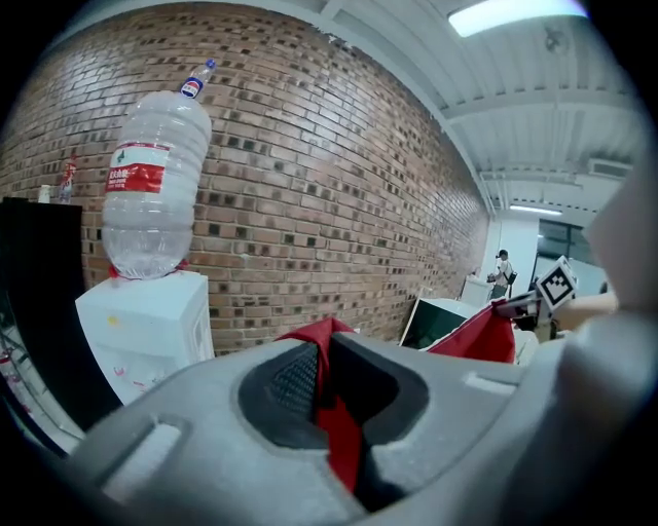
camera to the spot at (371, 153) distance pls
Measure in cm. About 80.2 centimetres.
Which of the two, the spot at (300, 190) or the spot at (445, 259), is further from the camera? The spot at (445, 259).
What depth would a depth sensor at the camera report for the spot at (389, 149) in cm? About 85.9 centimetres.
